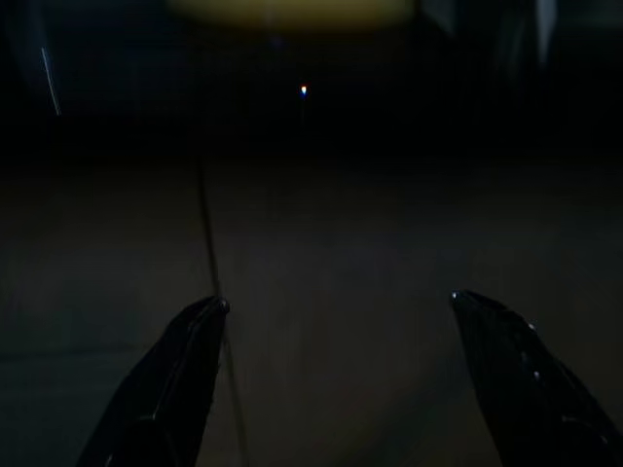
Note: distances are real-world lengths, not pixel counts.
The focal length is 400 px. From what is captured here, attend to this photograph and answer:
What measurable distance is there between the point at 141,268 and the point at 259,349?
0.12 m

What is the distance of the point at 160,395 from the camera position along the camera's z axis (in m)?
0.07

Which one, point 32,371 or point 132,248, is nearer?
point 132,248

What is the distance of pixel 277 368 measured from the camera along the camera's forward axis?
13.87 inches

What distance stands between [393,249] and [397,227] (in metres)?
0.02

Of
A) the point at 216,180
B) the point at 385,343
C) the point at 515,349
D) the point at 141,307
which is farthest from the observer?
the point at 385,343

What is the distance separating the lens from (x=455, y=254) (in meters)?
0.30

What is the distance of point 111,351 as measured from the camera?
0.32m

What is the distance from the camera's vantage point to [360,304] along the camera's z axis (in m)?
0.32

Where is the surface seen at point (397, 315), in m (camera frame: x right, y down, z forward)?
(0.070, 0.070, 0.330)

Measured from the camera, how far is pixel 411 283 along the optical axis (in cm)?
30.9

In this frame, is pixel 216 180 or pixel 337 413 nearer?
pixel 216 180

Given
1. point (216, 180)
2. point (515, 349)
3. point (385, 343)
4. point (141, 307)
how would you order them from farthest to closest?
point (385, 343), point (141, 307), point (216, 180), point (515, 349)

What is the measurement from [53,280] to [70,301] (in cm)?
2.1

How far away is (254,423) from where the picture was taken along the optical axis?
0.40 metres

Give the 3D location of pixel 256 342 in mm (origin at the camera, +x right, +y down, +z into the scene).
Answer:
(-49, 93, 329)

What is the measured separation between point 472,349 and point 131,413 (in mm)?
80

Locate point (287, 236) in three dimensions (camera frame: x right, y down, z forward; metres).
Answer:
(-0.019, 0.003, 0.270)

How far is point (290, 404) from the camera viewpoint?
0.39m

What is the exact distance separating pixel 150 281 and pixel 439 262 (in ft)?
0.70

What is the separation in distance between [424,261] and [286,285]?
0.347 feet

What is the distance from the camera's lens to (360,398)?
1.313 ft

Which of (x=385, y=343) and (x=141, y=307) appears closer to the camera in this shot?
(x=141, y=307)
